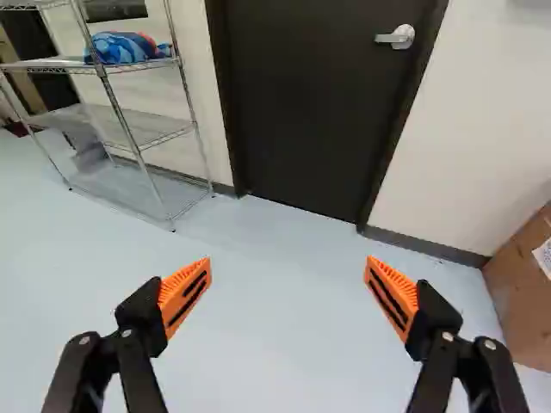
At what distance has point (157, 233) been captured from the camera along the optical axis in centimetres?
133.3

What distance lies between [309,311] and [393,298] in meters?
0.949

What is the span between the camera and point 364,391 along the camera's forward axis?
771mm

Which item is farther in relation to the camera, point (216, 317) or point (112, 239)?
point (112, 239)

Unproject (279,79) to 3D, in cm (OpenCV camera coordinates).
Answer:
(-2.0, -71.8, 107.0)

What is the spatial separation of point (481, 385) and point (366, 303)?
106.3 cm

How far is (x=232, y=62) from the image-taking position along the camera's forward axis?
109.8 centimetres

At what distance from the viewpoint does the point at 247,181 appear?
5.226 ft

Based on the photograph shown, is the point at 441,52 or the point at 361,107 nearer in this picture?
the point at 441,52

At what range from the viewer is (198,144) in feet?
4.471

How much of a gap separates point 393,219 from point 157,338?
134.3 cm

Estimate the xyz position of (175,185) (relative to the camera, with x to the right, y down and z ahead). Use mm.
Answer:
(-907, -260, 1722)

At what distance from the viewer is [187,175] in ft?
5.583

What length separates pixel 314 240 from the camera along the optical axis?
4.368ft

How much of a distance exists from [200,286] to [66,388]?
3.80 inches

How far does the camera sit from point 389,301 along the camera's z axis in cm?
14.1

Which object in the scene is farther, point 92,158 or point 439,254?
point 92,158
